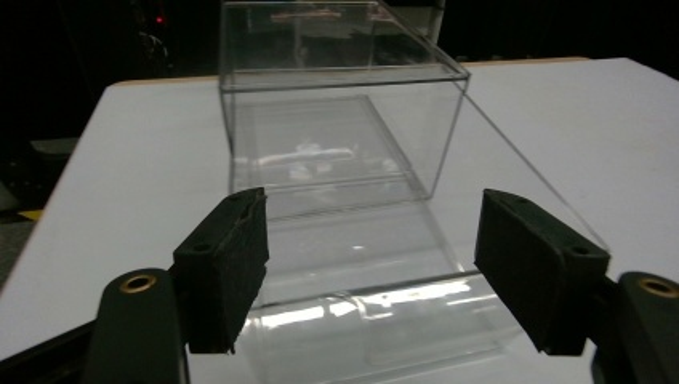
Of the surface at (644, 220) and the surface at (132, 84), the one with the larger depth is the surface at (132, 84).
Weighing the surface at (53, 268) against the surface at (574, 256) for camera distance, the nearer is the surface at (574, 256).
In the depth comparison of the surface at (602, 138) and the surface at (37, 183), the closer one is the surface at (602, 138).
Measured point to point, the surface at (53, 268) and the surface at (37, 183) are 1129 mm apart.
